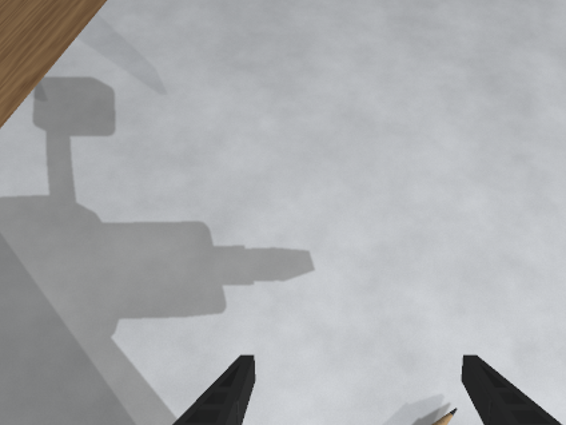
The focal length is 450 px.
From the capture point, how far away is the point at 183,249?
0.330 m

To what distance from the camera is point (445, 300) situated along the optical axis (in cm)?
29.9

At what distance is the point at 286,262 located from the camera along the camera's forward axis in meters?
0.321

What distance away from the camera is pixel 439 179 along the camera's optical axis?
35.3 centimetres

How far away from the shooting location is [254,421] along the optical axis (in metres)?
0.265

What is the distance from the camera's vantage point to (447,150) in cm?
36.8

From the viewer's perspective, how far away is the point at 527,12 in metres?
0.460

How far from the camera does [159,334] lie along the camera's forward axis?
0.298 metres

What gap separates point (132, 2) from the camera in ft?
1.582

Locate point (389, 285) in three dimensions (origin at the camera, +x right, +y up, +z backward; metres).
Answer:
(0.075, -0.052, -0.307)

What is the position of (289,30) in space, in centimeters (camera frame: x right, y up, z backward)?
(0.8, 17.7, -45.4)

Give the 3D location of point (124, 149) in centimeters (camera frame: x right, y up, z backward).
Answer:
(-12.6, 5.0, -38.2)
